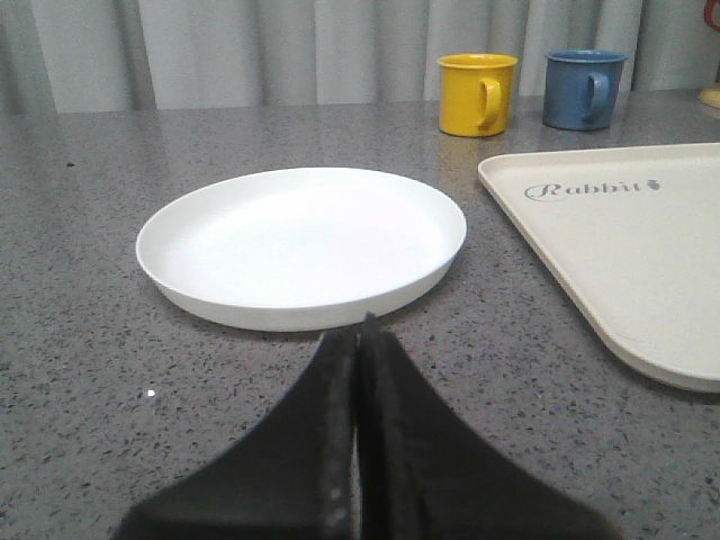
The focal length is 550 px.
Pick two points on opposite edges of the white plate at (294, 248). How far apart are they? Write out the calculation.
Actual size ≈ 16.9 cm
Edges: (139, 258), (462, 239)
Size in pixels = √((462 − 139)² + (258 − 239)²) = 324 px
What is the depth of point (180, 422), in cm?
20.7
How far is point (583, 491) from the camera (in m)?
0.175
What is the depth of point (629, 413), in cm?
20.5
